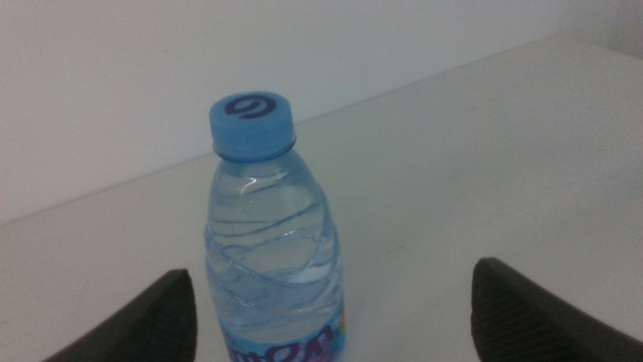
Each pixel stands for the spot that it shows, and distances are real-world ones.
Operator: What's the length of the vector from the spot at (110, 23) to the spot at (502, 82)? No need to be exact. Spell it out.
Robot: Forty-four centimetres.
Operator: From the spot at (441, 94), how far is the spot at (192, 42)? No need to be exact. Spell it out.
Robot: Thirty centimetres.
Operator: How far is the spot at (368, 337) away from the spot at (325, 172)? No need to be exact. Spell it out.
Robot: Eighteen centimetres.
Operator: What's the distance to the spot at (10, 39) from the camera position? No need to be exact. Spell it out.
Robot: Thirty-three centimetres.
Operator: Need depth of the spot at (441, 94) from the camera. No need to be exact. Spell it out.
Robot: Fifty-five centimetres.
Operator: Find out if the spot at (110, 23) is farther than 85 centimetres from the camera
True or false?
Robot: False.
